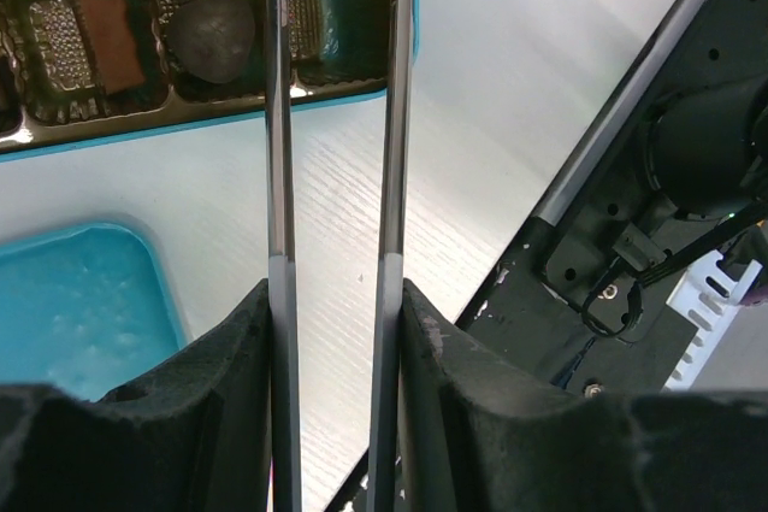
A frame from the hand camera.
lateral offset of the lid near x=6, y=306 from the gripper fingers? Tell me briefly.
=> Close to 0.141m to the left.
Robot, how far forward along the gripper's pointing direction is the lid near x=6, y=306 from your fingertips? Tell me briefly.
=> 0.033m ahead.
